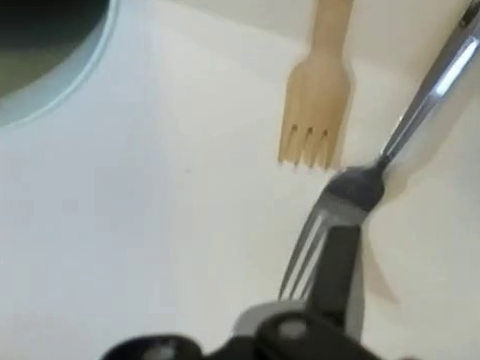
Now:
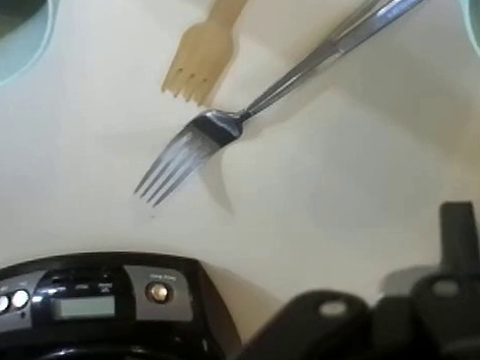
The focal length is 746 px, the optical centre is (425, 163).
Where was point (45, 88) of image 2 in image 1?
[148, 201]
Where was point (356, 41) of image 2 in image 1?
out of view
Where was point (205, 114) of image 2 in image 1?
[336, 177]
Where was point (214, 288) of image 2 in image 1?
out of view
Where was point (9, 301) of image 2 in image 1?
out of view
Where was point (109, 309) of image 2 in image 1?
out of view
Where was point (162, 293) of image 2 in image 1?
out of view
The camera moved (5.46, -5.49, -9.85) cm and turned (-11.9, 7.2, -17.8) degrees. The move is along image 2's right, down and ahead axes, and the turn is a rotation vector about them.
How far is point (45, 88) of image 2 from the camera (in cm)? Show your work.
In image 1: (148, 201)
Lens distortion: small
With the camera's turn undone = (148, 201) rotated by (11.9, -7.2, 17.8) degrees = (55, -65)
Parallax in y = -65 - 88 = -153 px
Pixels from centre = -65 - 163 = -228 px
Depth = (focal length * move down - pixels from centre * move ahead) / parallax = (746 * (-5.49) - (-228) * (-9.85)) / (-153) = (-4095.54 - 2245.8) / (-153) = -6341.34 / (-153) = 41.4 cm
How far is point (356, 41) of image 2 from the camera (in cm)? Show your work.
In image 1: out of view, so can't triangulate
Depth by eye: about 41.2 cm
